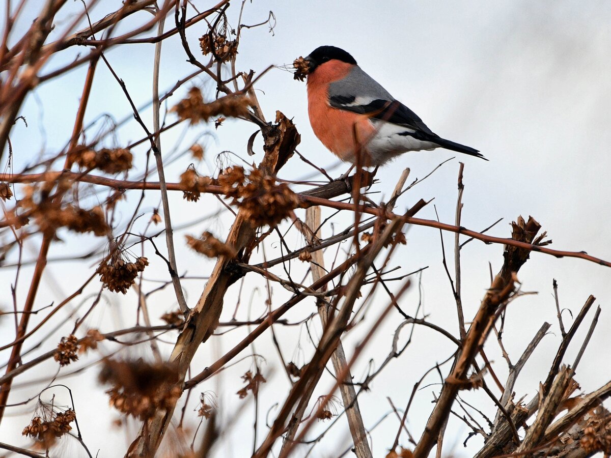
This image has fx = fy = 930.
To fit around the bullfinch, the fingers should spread 5.8 centimetres.
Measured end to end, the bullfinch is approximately 15.0 centimetres.
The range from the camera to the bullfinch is 65.9 centimetres.
